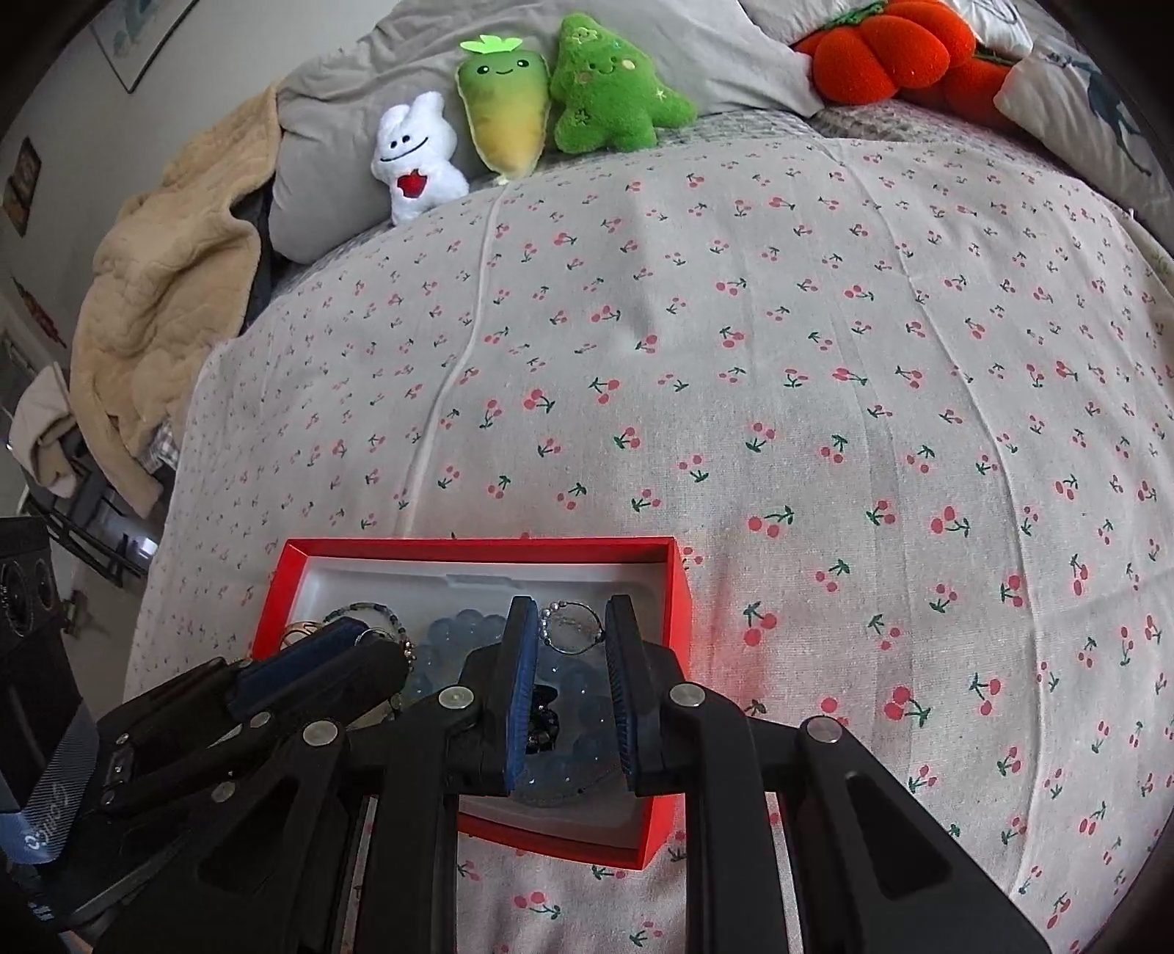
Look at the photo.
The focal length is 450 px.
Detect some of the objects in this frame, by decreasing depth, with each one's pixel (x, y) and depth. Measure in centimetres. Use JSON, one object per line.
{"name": "white plush toy", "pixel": [415, 146], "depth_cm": 41.5}
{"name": "red box", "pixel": [282, 594], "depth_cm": 17.6}

